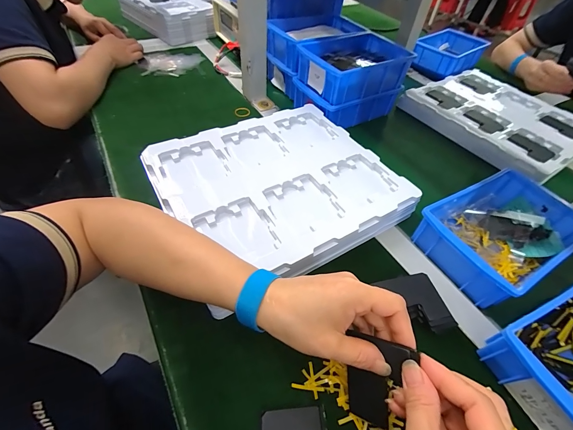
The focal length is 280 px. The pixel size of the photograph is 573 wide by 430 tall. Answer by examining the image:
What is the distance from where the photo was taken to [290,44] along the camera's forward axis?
1.804 feet

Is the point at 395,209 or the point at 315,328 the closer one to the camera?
the point at 315,328

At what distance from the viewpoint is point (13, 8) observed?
459mm

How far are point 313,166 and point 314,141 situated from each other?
0.067 m

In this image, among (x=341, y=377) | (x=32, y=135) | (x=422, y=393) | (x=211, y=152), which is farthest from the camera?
(x=32, y=135)

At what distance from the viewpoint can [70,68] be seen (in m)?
0.508

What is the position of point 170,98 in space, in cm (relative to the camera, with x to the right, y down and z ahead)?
(-24.7, -24.8, 59.1)

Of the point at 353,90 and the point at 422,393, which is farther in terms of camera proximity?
the point at 353,90

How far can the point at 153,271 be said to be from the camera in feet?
0.841

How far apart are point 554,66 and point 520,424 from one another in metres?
0.781

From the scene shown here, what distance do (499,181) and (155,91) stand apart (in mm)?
672

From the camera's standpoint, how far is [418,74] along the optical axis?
78.1 centimetres

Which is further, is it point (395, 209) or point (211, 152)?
point (211, 152)

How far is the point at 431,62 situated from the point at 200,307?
838mm

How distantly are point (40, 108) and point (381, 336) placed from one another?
62.7 cm

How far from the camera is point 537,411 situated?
0.849 ft

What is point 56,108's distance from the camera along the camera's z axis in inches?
19.01

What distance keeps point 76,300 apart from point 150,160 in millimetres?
876

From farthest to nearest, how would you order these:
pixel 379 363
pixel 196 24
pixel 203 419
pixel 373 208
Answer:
pixel 196 24 > pixel 373 208 > pixel 203 419 > pixel 379 363

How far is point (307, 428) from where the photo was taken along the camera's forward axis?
9.81 inches

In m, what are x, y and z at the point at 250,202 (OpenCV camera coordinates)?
(-0.048, -0.016, 0.375)

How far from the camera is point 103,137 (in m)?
0.498

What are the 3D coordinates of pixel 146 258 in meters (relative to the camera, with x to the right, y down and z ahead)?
(-0.128, 0.040, 0.256)
